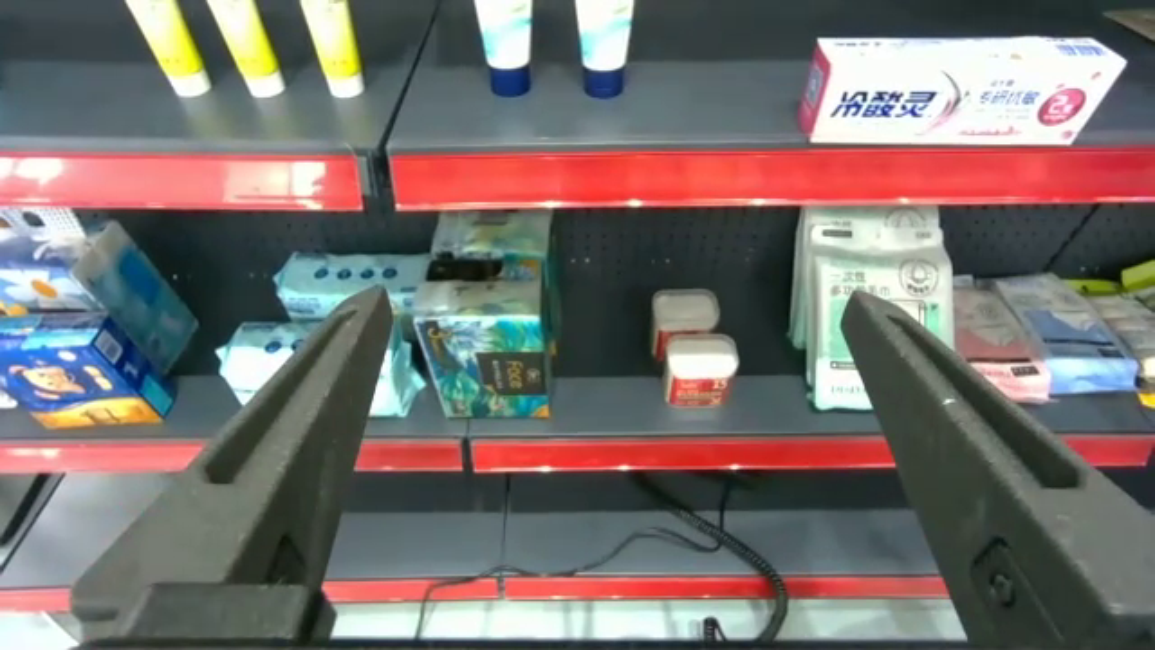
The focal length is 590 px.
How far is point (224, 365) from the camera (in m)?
0.664
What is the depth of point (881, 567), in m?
0.976
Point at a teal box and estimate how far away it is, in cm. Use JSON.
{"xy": [479, 325], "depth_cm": 60.1}
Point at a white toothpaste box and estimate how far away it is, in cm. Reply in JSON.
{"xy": [899, 91], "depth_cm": 40.2}
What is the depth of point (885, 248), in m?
0.746
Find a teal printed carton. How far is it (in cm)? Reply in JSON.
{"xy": [82, 378], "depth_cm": 66.5}
